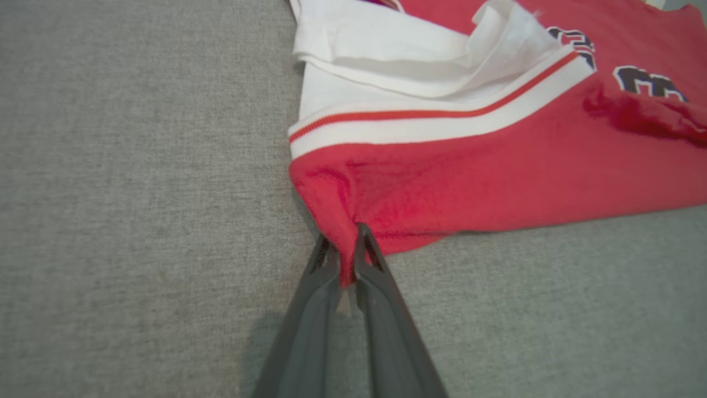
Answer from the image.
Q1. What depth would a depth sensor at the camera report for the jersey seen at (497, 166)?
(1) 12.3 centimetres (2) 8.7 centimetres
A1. (1)

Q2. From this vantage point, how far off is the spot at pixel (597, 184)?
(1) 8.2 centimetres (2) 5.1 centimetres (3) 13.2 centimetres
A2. (3)

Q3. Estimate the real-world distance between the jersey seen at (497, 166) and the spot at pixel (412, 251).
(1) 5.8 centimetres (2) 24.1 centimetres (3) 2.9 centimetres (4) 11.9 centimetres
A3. (1)

